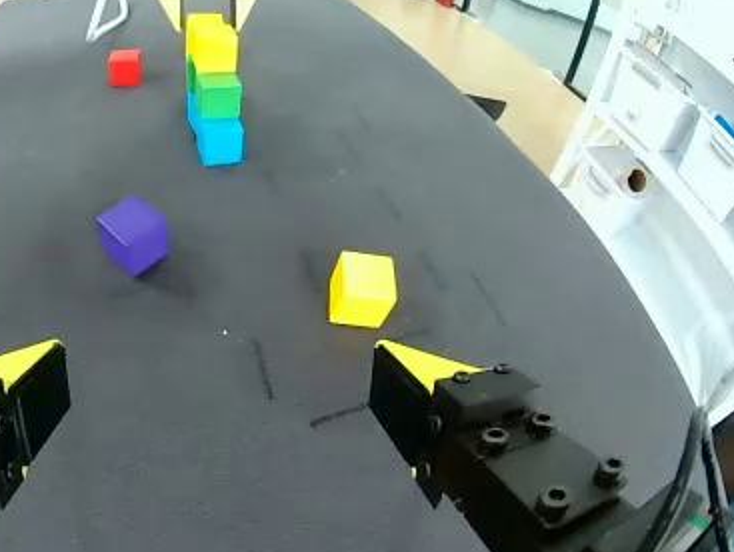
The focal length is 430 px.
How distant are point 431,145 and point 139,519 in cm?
36.9

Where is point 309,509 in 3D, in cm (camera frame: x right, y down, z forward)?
(-1.8, 10.7, 17.2)

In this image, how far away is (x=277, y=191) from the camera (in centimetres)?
29.2

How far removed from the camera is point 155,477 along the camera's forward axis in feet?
0.515

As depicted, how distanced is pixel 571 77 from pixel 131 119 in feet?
11.725

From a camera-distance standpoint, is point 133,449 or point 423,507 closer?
point 133,449

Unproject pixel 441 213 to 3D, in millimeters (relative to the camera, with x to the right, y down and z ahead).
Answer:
(59, -47, 326)

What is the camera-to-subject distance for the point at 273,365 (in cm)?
21.1

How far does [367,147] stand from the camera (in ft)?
1.173

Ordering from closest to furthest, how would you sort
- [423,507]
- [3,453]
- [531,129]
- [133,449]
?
1. [3,453]
2. [133,449]
3. [423,507]
4. [531,129]

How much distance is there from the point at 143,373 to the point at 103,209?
125 millimetres

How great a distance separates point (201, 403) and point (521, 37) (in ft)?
13.528

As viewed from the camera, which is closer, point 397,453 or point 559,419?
point 397,453

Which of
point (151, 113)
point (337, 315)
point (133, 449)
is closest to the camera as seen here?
point (133, 449)

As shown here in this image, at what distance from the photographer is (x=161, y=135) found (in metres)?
0.298

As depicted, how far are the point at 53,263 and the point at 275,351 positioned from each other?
0.143m

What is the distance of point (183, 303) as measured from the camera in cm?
21.6

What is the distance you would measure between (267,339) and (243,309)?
2.3cm

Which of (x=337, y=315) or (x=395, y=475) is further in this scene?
(x=337, y=315)

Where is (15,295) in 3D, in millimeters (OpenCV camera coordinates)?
(-194, 20, 179)

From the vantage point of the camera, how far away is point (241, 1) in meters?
0.281

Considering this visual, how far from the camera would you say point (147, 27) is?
429mm

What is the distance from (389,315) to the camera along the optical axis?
9.94 inches
